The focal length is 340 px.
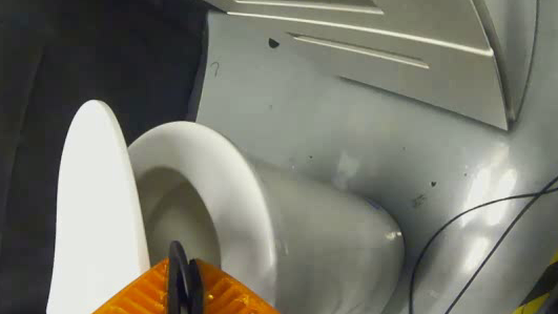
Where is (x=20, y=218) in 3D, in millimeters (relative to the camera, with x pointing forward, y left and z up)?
(749, 695, -227)

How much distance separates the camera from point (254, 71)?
90.8 cm

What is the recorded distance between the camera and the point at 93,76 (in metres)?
0.836

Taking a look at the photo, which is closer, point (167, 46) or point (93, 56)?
point (93, 56)

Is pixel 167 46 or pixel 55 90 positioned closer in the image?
pixel 55 90

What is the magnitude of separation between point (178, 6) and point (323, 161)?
76.4cm

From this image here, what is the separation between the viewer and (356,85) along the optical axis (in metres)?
0.709

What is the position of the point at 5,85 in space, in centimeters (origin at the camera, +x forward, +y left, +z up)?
(65.9, 68.9, 19.8)

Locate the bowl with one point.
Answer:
(207, 205)

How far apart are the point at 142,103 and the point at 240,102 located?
30.6 centimetres

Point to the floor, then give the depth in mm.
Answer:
(401, 117), 641 mm

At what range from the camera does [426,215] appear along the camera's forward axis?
0.590m

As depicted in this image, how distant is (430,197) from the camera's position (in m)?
0.589

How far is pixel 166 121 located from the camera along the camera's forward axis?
40.62 inches

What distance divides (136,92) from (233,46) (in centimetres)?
33.7

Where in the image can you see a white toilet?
(338, 243)

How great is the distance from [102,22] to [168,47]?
0.240 metres

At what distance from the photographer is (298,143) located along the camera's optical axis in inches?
31.35

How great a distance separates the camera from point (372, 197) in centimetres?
66.6

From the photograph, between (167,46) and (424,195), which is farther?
(167,46)
